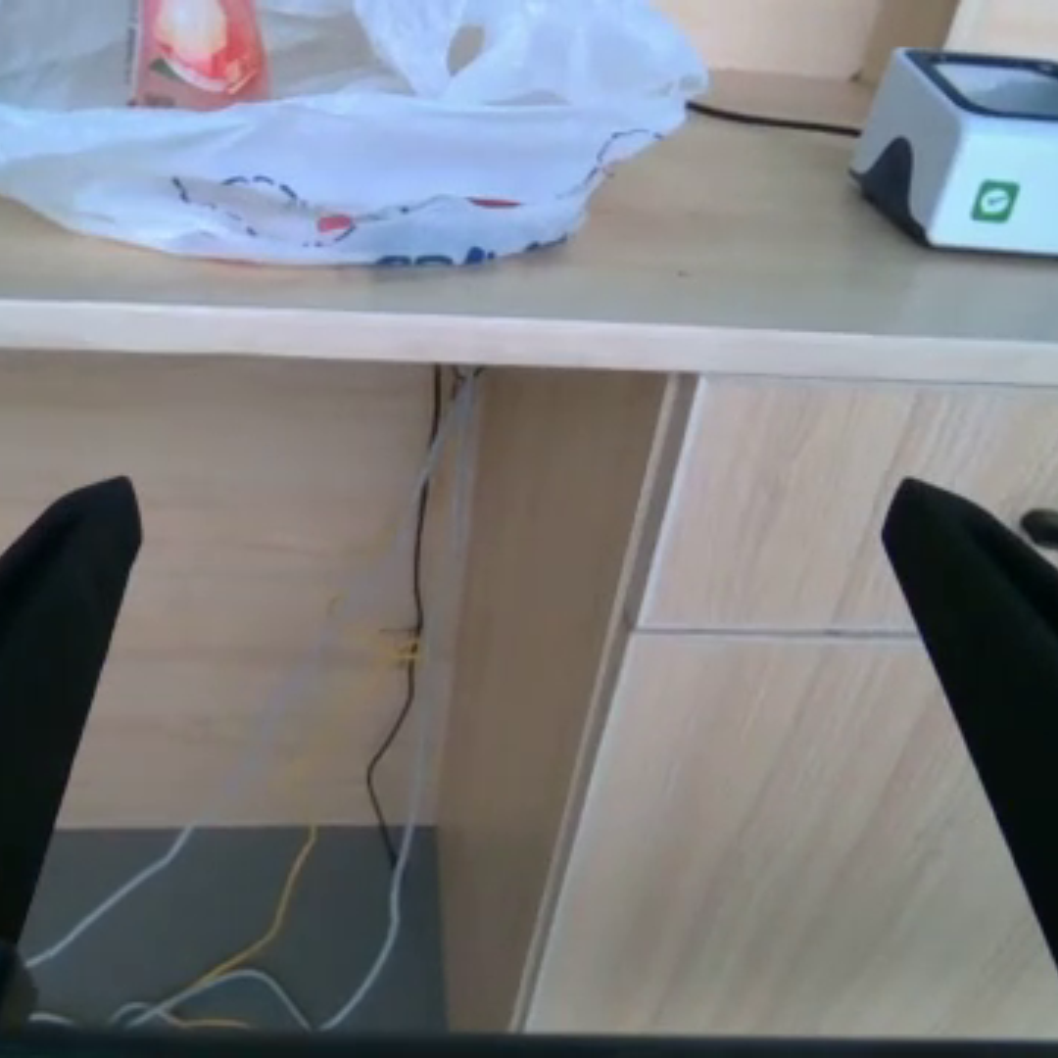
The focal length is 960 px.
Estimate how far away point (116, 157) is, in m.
0.346
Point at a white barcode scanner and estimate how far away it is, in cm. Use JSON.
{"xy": [1009, 163], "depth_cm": 42.2}
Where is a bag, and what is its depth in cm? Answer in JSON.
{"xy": [445, 130], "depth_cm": 37.7}
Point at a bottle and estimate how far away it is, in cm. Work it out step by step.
Position in the image: (198, 54)
Edge pixels: (133, 55), (265, 55)
Apparent span = 265 - 133 = 132 px
Real span ≈ 5.9 cm
Distance = focal length × real span / apparent span = 960 × 5.9 / 132 = 42.9 cm
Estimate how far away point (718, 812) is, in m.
0.564
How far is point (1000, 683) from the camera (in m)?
0.106
